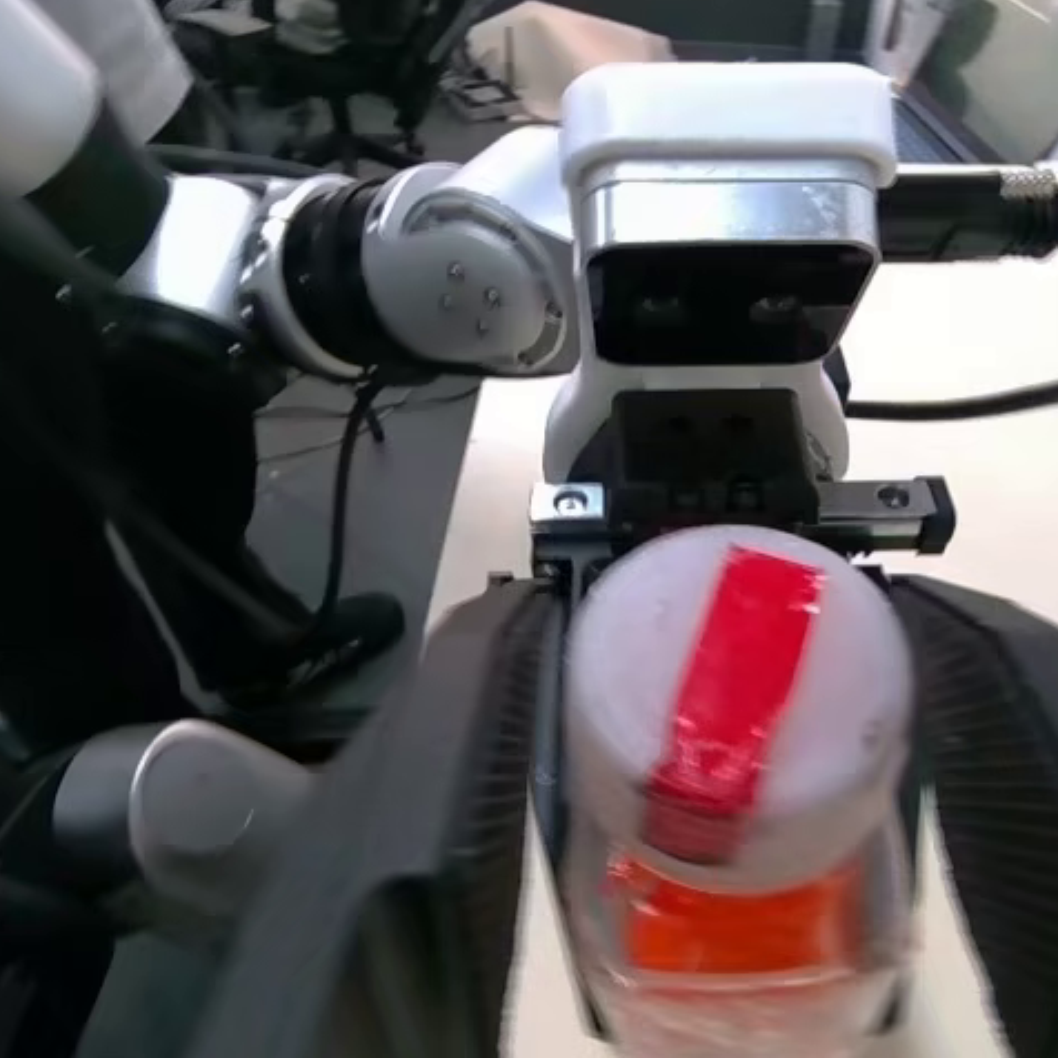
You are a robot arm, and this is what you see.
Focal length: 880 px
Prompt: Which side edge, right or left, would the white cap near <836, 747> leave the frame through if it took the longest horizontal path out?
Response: left

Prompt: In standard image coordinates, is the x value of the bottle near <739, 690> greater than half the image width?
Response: yes

